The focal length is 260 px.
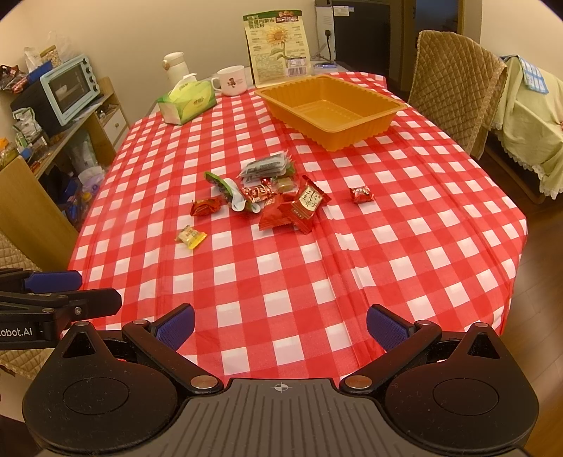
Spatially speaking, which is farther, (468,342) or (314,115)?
(314,115)

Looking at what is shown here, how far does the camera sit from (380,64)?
3.367 feet

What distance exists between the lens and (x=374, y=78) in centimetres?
74.7

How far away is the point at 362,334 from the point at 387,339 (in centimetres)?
15.8

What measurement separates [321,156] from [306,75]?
1.610ft

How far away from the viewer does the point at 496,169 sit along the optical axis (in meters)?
1.520

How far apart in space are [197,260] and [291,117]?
0.337m

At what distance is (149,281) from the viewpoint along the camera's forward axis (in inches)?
12.85

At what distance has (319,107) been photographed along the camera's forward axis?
585 millimetres

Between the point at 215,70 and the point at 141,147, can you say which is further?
the point at 215,70

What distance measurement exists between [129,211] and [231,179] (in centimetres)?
20.7

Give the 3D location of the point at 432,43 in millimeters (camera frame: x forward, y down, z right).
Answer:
(702, -813, 620)

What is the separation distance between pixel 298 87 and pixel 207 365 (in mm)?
614

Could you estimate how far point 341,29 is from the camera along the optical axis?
0.881 m

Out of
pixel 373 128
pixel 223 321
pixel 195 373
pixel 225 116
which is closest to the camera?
pixel 195 373

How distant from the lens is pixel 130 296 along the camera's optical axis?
0.316 meters

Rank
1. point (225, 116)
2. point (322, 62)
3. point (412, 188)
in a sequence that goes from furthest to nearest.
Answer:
point (322, 62) → point (225, 116) → point (412, 188)

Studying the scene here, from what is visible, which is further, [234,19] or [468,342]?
[234,19]

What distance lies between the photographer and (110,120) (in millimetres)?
1124

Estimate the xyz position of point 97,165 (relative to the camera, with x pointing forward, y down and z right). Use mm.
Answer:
(1116, -414, -977)

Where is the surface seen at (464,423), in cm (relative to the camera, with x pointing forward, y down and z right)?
(3.5, 3.8, 3.9)

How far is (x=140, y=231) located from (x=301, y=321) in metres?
0.298

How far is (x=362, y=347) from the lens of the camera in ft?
0.801
